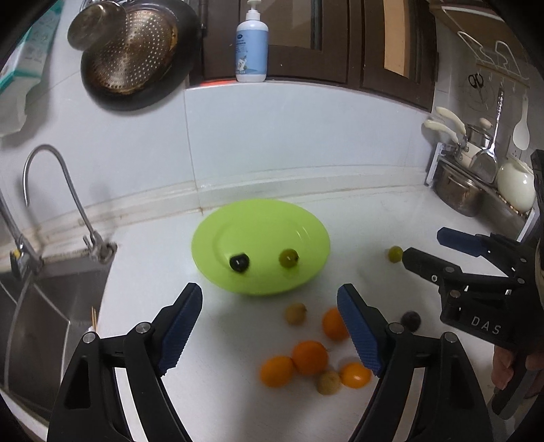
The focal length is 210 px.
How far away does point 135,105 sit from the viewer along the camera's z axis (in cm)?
25.4

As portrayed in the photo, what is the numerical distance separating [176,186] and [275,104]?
0.252m

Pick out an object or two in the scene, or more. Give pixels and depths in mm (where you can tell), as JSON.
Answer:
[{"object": "green plate", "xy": [265, 225], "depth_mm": 375}, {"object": "curved faucet", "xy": [68, 190]}, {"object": "colander", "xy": [133, 57]}, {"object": "soap bottle", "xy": [252, 50]}, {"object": "loose green fruit", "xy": [394, 254], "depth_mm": 301}, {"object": "sink", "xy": [40, 306]}]

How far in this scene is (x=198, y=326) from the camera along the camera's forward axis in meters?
0.229

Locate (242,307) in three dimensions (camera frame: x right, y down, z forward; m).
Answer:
(-0.034, 0.098, 0.254)

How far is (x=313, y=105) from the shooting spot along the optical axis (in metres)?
0.359

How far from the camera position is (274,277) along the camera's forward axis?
0.280 m

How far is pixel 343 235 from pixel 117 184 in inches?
18.20

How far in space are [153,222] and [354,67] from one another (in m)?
0.597

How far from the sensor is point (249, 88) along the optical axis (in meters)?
0.310

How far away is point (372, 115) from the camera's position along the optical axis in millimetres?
396

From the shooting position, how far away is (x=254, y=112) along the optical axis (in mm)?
343

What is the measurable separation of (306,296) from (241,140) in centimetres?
30.0

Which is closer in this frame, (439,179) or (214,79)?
(214,79)

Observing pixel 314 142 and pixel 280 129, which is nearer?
pixel 280 129

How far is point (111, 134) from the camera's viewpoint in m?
0.276

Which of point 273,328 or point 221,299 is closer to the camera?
point 273,328

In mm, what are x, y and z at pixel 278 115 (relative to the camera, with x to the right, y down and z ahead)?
(16, -222, 357)
